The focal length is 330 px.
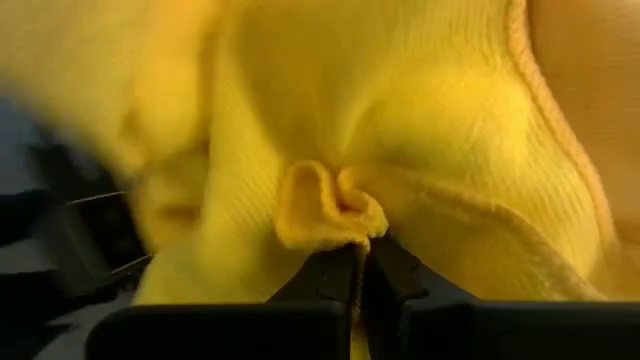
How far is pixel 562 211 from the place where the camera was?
0.08 metres

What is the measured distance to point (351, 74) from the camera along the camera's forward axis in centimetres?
9.2

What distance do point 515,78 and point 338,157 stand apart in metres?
0.05

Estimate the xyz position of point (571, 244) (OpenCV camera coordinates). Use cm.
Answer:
(6.2, 1.6, 8.1)

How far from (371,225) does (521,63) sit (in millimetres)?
57

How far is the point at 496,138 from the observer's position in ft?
0.27

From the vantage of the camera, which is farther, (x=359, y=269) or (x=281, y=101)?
(x=281, y=101)

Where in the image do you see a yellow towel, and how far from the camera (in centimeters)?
[401,119], 8.6 centimeters

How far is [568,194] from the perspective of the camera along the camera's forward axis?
8.0 cm

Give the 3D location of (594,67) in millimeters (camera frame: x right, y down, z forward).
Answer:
(75, -32, 89)

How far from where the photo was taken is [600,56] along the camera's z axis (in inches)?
3.49

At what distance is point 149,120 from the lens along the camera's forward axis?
0.11 meters

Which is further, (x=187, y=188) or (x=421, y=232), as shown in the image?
(x=187, y=188)

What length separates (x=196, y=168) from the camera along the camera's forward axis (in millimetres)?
120

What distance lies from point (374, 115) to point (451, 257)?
0.04m

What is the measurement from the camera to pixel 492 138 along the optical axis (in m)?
0.08

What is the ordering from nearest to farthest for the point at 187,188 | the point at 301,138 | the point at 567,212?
the point at 567,212, the point at 301,138, the point at 187,188

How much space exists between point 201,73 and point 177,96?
1.1 cm
